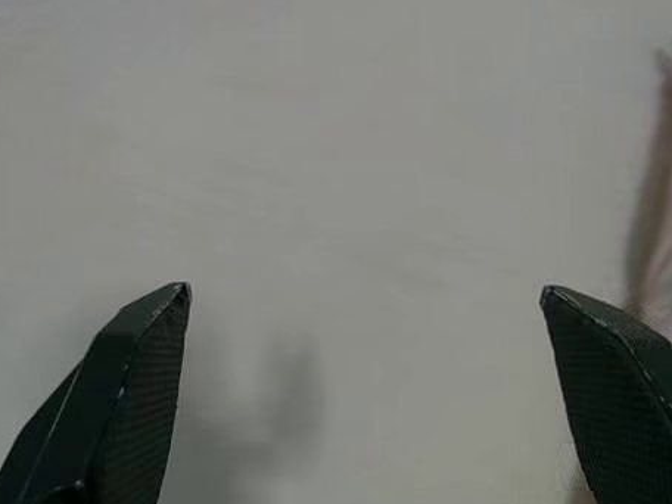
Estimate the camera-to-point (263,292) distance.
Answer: 14.9 inches
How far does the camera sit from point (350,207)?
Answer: 16.7 inches
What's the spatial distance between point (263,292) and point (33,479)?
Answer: 12.3 inches
